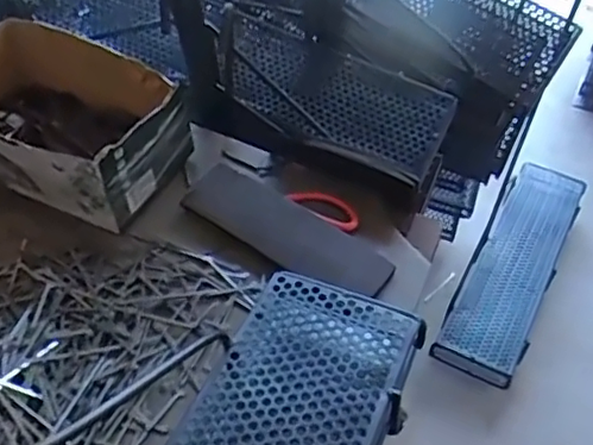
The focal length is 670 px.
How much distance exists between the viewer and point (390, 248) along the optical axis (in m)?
0.759

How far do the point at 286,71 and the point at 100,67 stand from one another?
26.1cm

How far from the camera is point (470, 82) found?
945 millimetres

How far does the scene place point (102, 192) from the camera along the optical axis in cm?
72.2

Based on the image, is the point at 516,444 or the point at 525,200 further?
the point at 525,200

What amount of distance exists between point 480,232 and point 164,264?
2.826 feet

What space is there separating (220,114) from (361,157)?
0.215 meters

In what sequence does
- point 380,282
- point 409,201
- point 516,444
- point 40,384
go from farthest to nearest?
1. point 516,444
2. point 409,201
3. point 380,282
4. point 40,384

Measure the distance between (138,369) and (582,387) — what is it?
0.935 meters

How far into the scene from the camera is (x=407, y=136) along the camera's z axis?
2.953 ft

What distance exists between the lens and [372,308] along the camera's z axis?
0.603 meters

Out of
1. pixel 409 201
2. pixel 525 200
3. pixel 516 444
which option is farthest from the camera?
pixel 525 200

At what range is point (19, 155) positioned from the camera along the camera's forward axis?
2.392 ft

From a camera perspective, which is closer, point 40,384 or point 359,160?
point 40,384

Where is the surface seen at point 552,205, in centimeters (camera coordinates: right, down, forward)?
(57.2, -3.9, 149.9)

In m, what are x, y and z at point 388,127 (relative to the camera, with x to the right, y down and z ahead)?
(0.124, -0.128, 0.905)

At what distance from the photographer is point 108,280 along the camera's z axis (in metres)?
0.713

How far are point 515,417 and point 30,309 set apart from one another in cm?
89.6

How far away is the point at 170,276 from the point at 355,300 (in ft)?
0.734

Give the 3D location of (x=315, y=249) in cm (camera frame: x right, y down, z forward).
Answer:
(2.1, 3.0, 74.7)

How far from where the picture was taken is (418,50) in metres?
0.951

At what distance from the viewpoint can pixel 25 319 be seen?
0.649m

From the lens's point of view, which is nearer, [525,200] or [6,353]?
[6,353]
